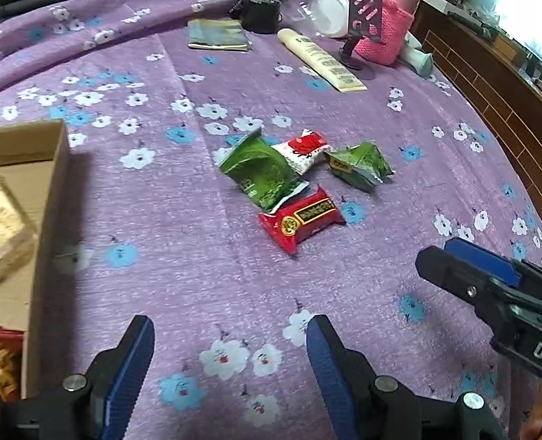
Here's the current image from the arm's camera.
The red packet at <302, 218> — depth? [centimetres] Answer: 20.5 cm.
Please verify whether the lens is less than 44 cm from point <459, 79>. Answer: Nope.
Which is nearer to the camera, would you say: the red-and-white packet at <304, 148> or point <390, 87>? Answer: The red-and-white packet at <304, 148>.
